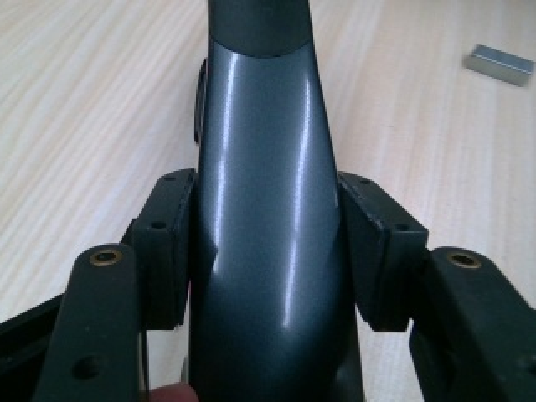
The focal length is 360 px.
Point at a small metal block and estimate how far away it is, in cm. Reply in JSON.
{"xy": [489, 62], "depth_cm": 21.8}
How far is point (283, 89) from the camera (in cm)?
10.5
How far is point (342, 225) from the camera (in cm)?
9.6
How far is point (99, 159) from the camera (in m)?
0.189
